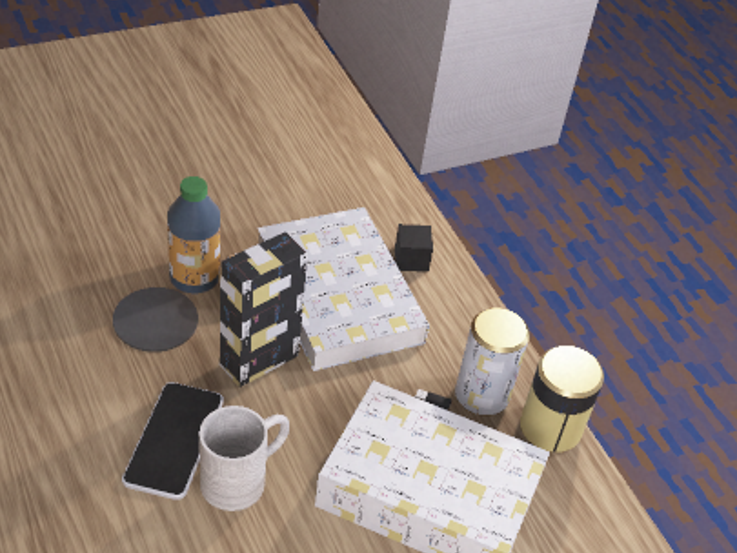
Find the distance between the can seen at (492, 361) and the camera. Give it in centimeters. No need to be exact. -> I'd estimate 128 cm.
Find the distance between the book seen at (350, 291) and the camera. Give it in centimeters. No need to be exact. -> I'd estimate 142 cm.
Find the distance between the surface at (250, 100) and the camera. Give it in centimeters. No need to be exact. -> I'd estimate 171 cm.
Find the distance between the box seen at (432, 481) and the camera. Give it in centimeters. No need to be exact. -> I'd estimate 121 cm.
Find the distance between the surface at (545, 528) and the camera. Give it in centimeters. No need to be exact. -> I'd estimate 125 cm.
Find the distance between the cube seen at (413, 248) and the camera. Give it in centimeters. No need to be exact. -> I'd estimate 147 cm.
